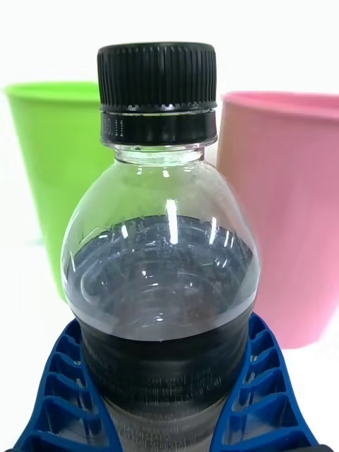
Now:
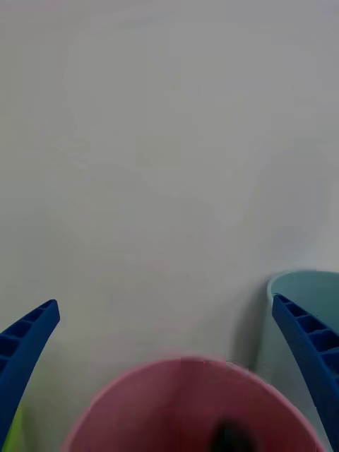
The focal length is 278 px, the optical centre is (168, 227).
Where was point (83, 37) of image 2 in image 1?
out of view
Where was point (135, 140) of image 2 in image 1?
out of view
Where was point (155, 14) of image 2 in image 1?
out of view
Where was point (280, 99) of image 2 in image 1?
out of view
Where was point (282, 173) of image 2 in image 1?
out of view
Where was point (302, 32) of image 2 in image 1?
out of view
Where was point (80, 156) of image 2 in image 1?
out of view
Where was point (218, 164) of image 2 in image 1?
out of view
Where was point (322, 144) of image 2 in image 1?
out of view
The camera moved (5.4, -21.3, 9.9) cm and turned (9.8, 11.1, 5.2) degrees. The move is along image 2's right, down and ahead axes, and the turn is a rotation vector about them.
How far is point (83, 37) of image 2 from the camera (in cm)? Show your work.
Same point in image 1: out of view, so can't triangulate
Depth by eye: about 21.7 cm
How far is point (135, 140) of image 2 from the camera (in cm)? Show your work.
Same point in image 1: out of view, so can't triangulate
Depth by eye: about 25.5 cm
